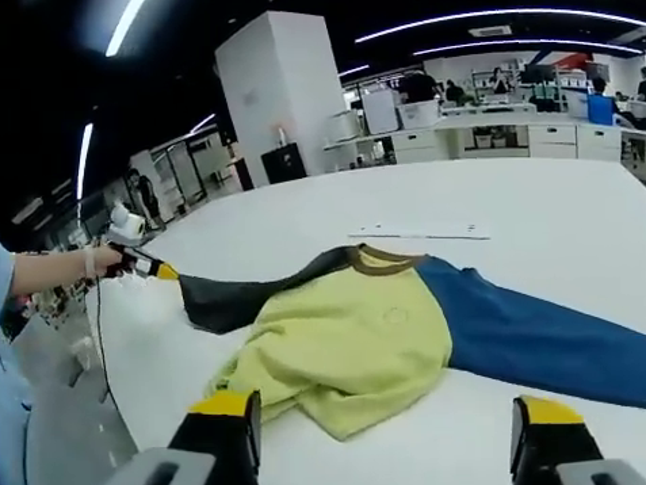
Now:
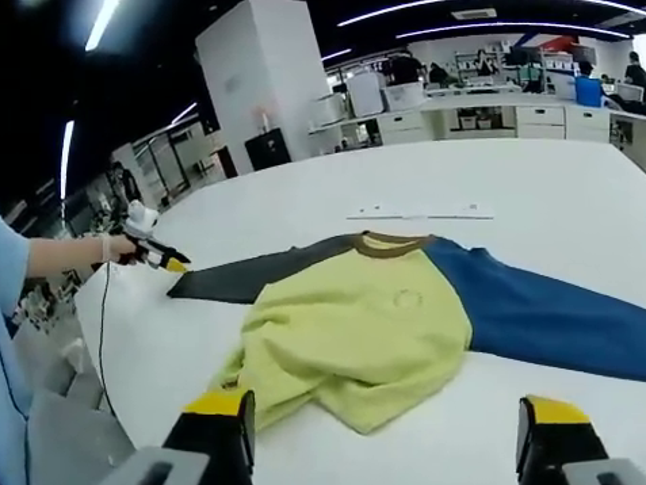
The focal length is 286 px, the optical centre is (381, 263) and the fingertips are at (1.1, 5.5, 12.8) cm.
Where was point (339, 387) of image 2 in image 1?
[321, 395]
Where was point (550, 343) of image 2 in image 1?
[527, 363]
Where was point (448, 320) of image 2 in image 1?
[431, 337]
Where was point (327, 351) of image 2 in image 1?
[315, 362]
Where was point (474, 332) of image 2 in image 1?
[454, 350]
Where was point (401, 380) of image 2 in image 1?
[379, 392]
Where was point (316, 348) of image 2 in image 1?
[305, 359]
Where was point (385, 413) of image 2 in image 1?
[361, 422]
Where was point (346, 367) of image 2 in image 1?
[331, 378]
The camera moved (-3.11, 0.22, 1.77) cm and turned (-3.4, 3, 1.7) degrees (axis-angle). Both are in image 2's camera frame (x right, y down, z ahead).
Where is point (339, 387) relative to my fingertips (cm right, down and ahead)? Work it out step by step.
Same point in image 1: (321, 395)
Lens distortion: too large to triangulate
Depth ≈ 24.8 cm
Right of the camera ≈ -4.0 cm
Down from the camera ≈ 11.6 cm
From the fingertips = (right, down, depth) - fingertips = (-4.0, 11.6, 24.8) - (1.1, 5.5, 12.8) = (-5.1, 6.1, 12.0) cm
Between the fingers? no
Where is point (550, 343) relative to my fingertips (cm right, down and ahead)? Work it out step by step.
Same point in image 1: (527, 363)
Lens distortion: too large to triangulate
Depth ≈ 24.6 cm
Right of the camera ≈ 17.1 cm
Down from the camera ≈ 8.1 cm
From the fingertips = (right, down, depth) - fingertips = (17.1, 8.1, 24.6) - (1.1, 5.5, 12.8) = (16.0, 2.6, 11.8) cm
Between the fingers? no
